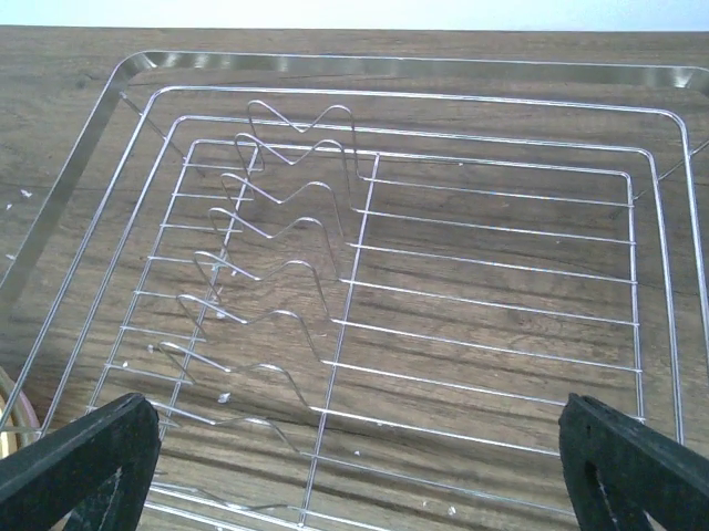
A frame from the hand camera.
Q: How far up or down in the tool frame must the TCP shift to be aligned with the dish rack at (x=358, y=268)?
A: down: 7.9 cm
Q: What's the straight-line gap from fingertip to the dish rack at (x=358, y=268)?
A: roughly 25.8 cm
